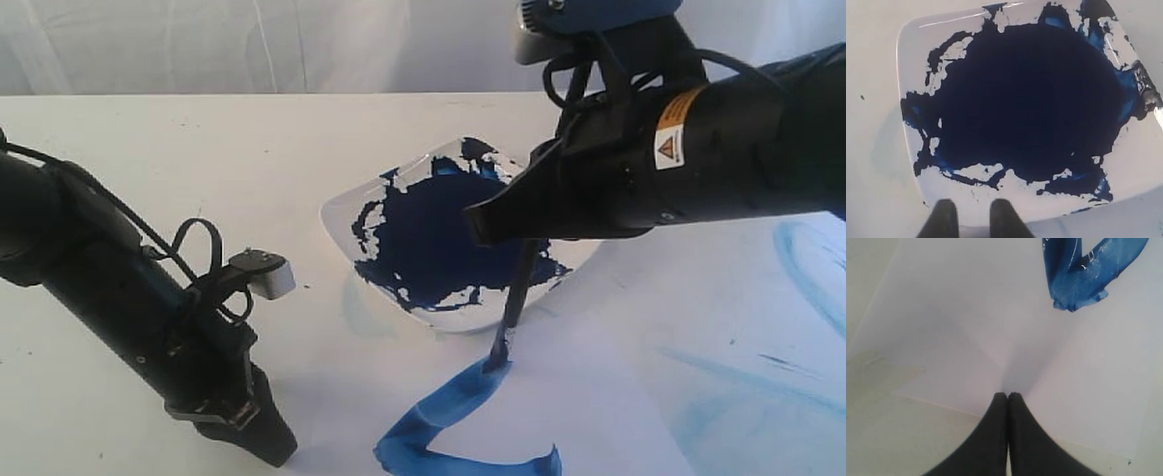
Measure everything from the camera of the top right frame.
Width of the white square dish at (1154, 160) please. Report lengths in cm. Around 24.1 cm, I'd say.
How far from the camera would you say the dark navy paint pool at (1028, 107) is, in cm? I'd say 37.3 cm.
